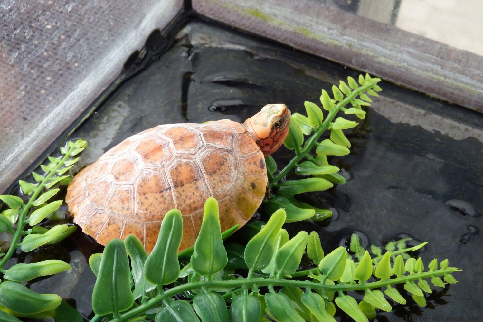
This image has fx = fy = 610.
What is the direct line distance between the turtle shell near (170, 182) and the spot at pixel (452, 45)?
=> 0.275 meters.
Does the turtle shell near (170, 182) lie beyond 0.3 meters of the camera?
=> Yes.
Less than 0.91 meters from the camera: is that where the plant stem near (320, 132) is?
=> Yes.
